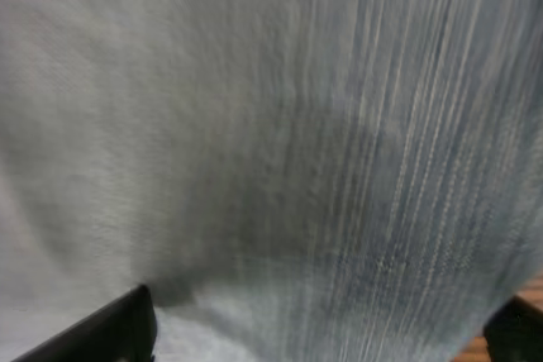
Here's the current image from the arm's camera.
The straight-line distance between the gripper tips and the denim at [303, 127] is 0.044 m.
